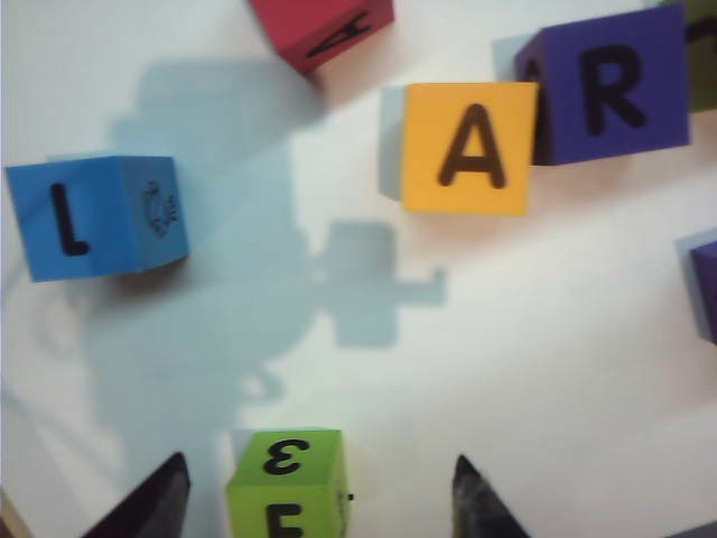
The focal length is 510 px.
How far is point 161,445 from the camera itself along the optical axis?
29.3 centimetres

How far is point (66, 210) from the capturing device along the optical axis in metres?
0.214

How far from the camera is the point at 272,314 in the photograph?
0.890ft

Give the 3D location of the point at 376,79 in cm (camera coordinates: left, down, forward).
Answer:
(-0.4, -9.1, 24.2)

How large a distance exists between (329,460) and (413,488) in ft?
0.202

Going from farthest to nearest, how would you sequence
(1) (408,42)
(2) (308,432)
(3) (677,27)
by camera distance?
(2) (308,432), (1) (408,42), (3) (677,27)

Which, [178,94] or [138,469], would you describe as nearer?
[178,94]

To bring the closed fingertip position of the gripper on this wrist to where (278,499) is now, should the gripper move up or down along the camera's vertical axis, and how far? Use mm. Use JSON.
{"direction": "down", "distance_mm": 67}

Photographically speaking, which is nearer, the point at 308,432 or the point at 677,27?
the point at 677,27

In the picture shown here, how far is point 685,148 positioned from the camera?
23.9 centimetres

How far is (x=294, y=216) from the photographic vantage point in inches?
10.21

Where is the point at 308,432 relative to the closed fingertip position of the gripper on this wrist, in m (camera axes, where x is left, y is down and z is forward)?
(0.024, 0.052, 0.187)

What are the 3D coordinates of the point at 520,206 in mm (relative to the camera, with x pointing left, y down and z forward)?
(-60, -25, 200)

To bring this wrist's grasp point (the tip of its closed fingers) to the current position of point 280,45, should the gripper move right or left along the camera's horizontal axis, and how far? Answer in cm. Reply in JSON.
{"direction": "left", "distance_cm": 2.4}

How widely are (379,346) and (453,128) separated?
0.408 ft

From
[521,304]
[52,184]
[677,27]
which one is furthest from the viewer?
[521,304]

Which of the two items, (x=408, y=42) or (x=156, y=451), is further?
(x=156, y=451)

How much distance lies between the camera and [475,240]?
0.838 ft

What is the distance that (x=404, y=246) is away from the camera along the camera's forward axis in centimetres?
25.9

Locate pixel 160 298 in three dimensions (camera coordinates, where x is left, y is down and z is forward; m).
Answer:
(0.111, 0.015, 0.274)

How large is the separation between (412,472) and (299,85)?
0.214 m

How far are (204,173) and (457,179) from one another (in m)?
0.132

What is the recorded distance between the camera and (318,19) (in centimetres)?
19.1

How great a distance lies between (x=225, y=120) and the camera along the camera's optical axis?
252mm

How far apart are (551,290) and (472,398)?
0.071 m

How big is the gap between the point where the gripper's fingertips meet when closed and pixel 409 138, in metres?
0.138

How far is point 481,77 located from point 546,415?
0.577ft
